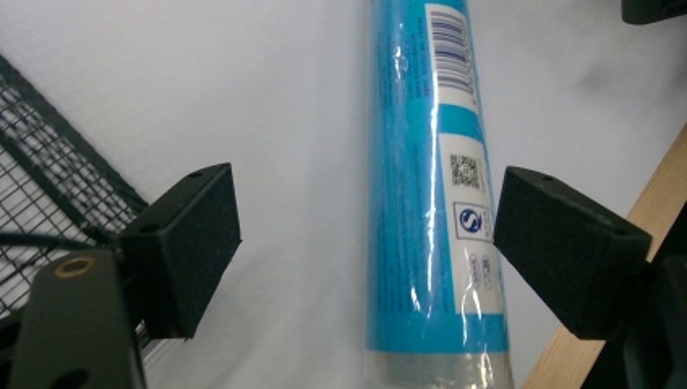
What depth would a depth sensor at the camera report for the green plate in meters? No green plate in view, so I can't say.
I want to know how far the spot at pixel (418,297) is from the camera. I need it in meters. 0.135 m
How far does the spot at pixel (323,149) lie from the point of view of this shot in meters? 0.213 m
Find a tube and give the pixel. (422,201)
